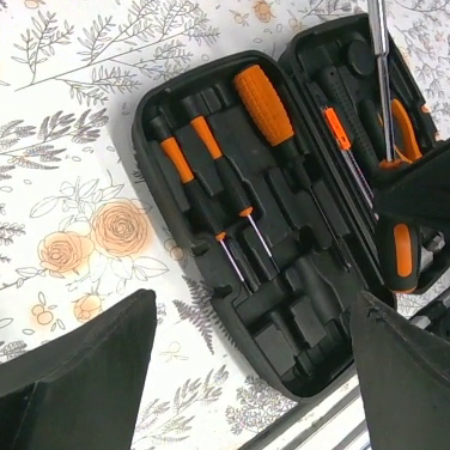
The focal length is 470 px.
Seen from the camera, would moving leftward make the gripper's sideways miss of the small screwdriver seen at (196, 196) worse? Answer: no
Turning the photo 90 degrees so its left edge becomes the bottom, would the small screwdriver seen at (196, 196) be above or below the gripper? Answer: below
